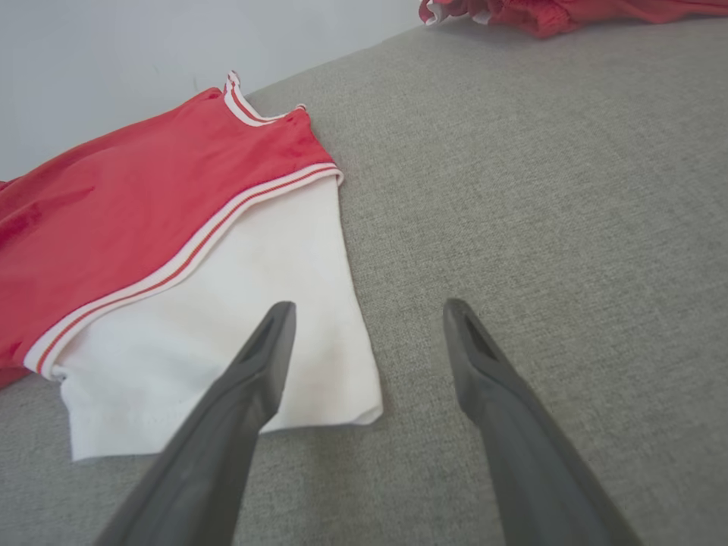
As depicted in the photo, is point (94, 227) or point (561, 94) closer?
point (561, 94)

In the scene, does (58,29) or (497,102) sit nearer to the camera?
(497,102)

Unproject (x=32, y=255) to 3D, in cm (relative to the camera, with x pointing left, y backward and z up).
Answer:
(20.0, -23.1, 1.0)

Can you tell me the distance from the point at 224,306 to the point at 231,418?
0.303 ft

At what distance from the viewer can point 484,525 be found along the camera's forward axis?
8.8 cm

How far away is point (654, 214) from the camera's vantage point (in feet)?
0.419

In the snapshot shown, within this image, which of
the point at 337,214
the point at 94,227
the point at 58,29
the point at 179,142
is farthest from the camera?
the point at 58,29

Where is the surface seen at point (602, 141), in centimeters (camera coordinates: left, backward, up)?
(-10.4, -15.9, 5.7)

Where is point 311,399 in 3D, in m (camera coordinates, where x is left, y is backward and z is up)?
(0.017, -0.122, -0.042)

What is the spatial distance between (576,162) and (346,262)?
0.105 meters

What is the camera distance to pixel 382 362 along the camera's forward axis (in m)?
0.124

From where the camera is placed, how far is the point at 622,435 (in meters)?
0.092

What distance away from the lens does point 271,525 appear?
0.103 meters

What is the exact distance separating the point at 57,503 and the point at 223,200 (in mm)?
143

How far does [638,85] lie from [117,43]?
59.2cm

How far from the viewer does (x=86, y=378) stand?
14.5 cm

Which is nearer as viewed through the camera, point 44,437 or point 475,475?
point 475,475

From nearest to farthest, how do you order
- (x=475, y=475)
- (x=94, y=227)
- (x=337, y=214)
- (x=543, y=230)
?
(x=475, y=475) → (x=543, y=230) → (x=337, y=214) → (x=94, y=227)

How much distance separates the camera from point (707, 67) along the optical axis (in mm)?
176

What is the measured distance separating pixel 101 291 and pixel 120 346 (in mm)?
48

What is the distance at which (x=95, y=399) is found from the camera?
0.140m

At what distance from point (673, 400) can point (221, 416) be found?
0.114 metres

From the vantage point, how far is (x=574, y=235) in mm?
132
